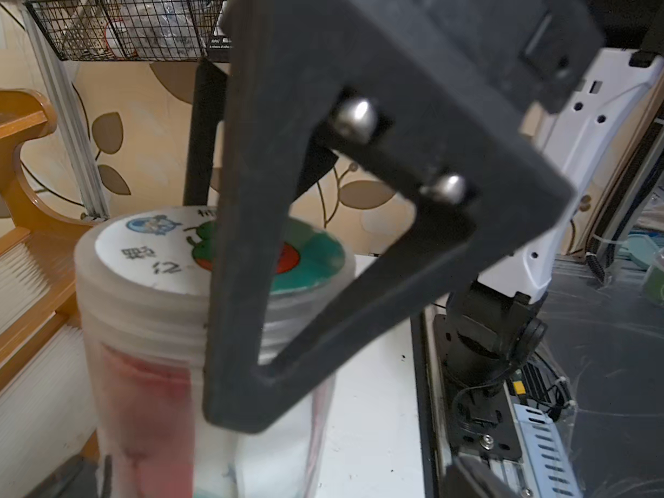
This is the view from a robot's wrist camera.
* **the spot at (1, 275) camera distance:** 33.9 centimeters.
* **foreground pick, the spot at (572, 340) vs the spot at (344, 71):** The spot at (344, 71).
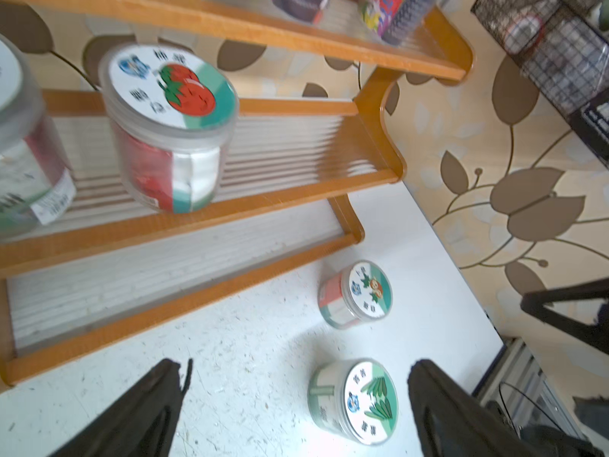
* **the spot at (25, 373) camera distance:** 23.1 centimeters.
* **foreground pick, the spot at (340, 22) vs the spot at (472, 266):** The spot at (340, 22).
